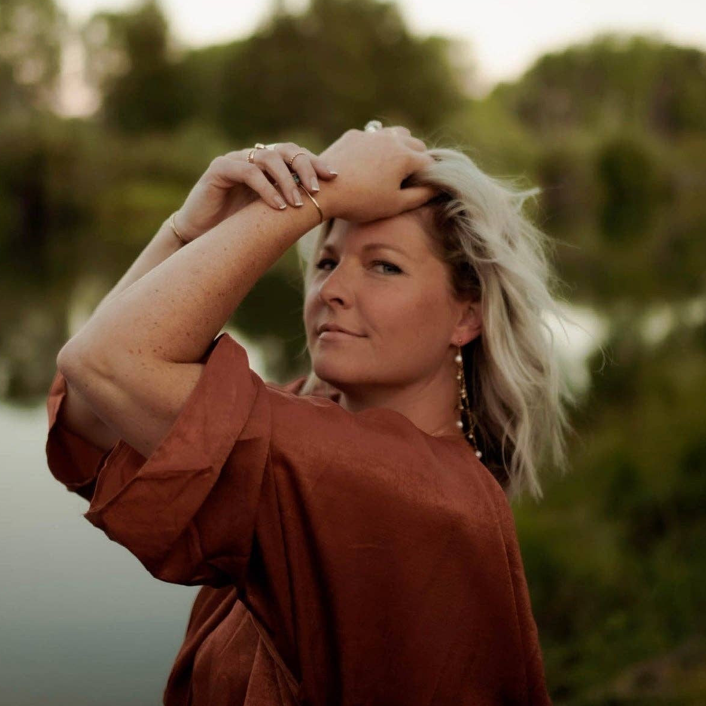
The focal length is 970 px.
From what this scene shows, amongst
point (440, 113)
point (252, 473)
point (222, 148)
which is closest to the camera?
point (252, 473)

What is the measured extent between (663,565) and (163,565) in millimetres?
3870

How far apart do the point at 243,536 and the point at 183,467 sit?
5.5 inches

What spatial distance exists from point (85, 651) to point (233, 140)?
2110cm

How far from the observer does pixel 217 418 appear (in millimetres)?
1241

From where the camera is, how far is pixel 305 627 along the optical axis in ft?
4.49

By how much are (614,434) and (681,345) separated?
1934 mm

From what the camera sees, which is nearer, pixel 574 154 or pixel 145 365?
pixel 145 365

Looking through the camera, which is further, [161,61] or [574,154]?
[574,154]

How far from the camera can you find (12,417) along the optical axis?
8.14m

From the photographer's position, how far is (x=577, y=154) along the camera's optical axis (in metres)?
31.2

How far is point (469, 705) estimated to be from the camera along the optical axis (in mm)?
1472

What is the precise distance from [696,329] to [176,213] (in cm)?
663

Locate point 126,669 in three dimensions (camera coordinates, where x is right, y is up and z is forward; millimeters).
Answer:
(-1145, -1602, 4975)

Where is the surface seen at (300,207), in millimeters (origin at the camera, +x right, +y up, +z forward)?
(-79, 218, 1452)

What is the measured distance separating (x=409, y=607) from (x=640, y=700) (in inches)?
114

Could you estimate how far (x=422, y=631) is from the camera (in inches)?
55.3

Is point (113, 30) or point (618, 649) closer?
point (618, 649)

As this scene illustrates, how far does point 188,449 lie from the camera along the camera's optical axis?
1222mm

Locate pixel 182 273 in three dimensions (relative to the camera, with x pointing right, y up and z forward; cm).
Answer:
(-24, 11, 136)

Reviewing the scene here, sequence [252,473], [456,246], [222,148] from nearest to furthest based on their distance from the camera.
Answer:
[252,473] → [456,246] → [222,148]

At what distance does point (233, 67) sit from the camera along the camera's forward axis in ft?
83.2

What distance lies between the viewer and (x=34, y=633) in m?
5.27
